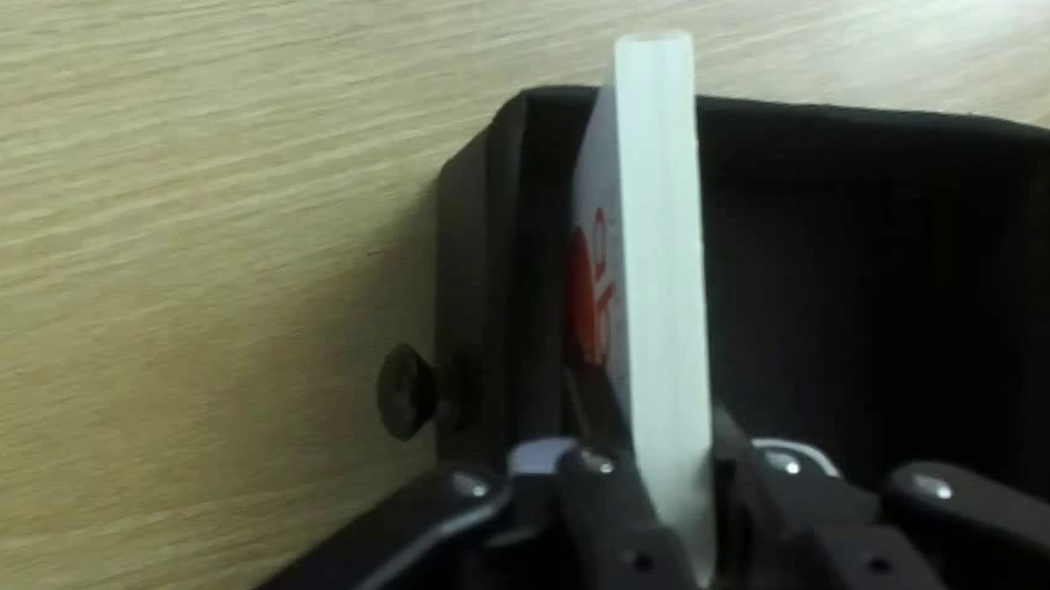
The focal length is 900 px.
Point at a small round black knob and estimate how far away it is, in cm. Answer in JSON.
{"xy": [407, 391], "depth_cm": 21.2}
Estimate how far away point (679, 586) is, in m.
0.094
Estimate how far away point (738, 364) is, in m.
0.278
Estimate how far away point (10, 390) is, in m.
0.228
